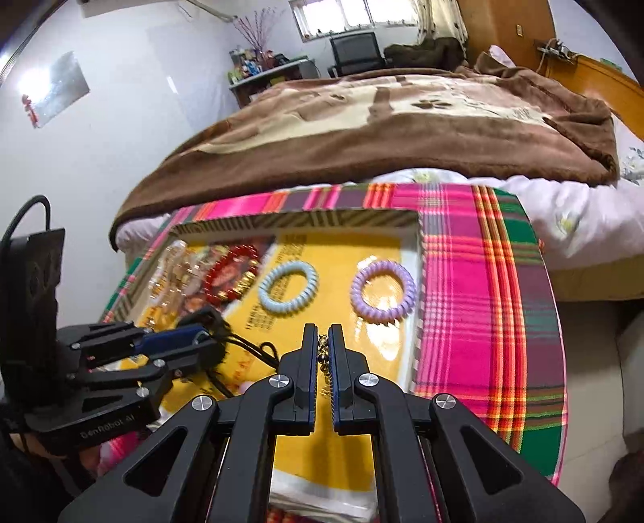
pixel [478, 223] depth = 21.1 cm.
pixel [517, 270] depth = 16.6 cm.
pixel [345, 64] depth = 167.6 cm.
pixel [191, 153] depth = 62.6 cm.
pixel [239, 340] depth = 19.1 cm.
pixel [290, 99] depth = 85.9 cm.
